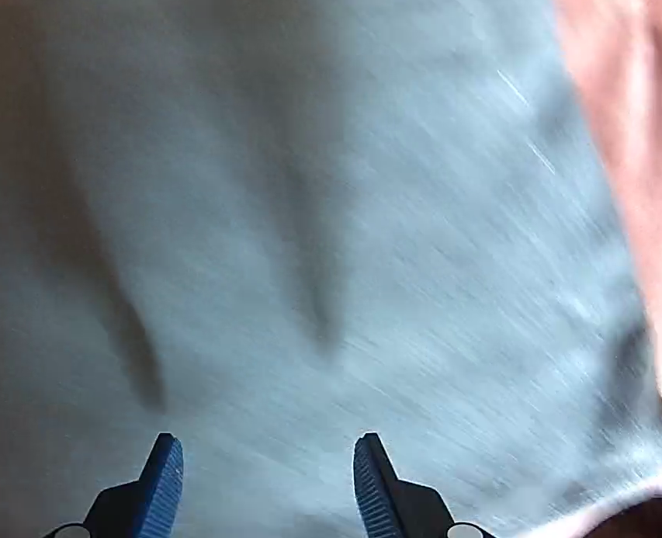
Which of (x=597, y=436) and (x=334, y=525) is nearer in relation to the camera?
(x=334, y=525)

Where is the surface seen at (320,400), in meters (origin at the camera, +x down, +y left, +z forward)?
(0.038, 0.003, 0.134)

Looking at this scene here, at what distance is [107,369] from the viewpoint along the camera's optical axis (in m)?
0.119

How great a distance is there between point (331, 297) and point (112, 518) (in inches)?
3.29

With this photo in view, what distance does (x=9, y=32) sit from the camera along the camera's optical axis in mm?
114

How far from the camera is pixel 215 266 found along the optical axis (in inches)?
5.03

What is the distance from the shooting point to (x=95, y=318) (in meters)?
0.119

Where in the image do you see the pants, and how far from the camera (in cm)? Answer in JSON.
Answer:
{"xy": [192, 208], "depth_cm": 12.6}

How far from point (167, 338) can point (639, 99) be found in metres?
0.220

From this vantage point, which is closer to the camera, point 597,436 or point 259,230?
point 259,230

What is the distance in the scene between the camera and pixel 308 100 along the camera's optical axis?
0.135m

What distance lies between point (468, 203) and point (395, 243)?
0.029m

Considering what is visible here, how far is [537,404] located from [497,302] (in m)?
0.041

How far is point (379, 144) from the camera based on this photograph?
0.460 feet

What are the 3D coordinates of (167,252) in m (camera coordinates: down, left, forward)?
(-0.005, 0.044, 0.124)

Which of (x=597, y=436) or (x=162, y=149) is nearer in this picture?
(x=162, y=149)

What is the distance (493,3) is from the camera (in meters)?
0.155

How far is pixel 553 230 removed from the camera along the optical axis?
15.6cm
